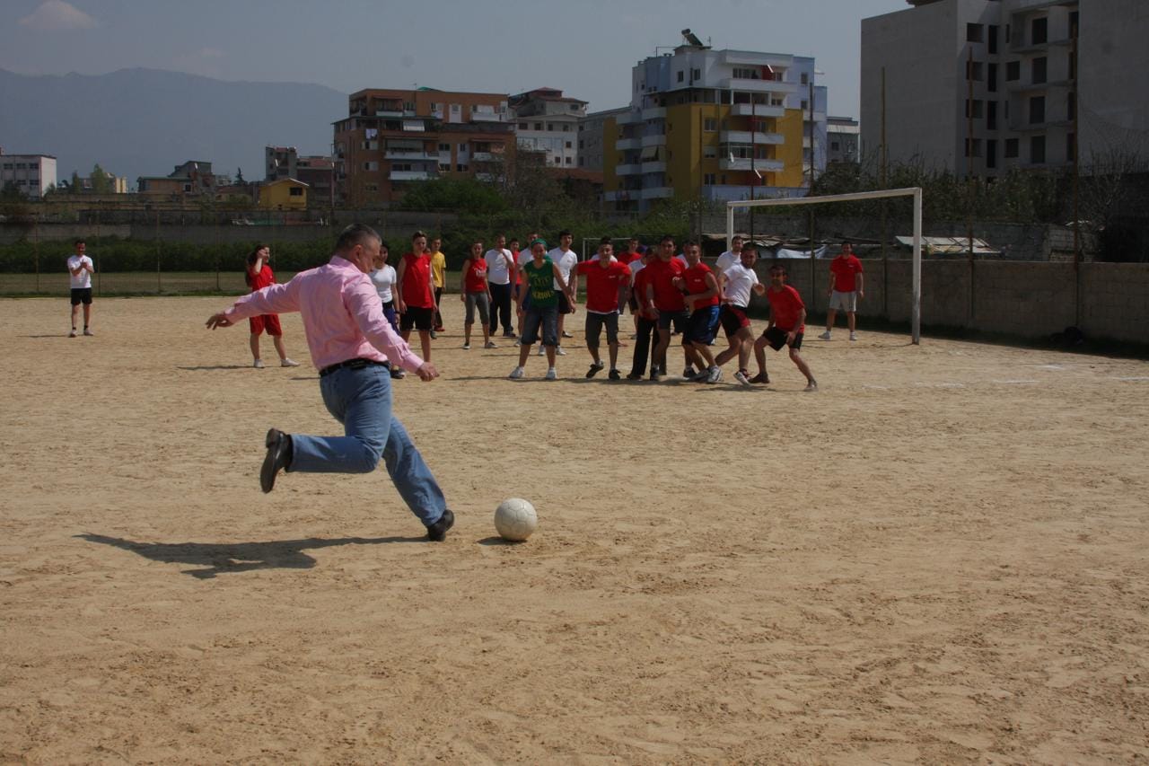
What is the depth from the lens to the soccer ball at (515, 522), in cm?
702.3
